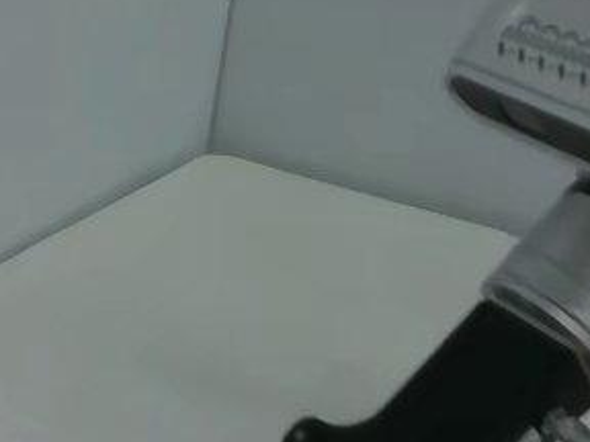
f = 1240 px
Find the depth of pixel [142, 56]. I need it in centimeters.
Seen from the camera, pixel [142, 56] lies at a depth of 84.8 cm.
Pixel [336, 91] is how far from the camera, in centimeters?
The distance between the lens and pixel [336, 91] is 97.1 cm.
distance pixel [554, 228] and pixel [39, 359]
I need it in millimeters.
The direct distance between pixel [554, 228] and pixel [39, 359] works out to 308 mm.
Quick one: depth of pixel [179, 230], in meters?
Pixel [179, 230] has a depth from the camera of 0.843 m.
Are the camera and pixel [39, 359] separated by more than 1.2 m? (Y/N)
N
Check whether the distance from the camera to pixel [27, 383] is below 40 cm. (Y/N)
N
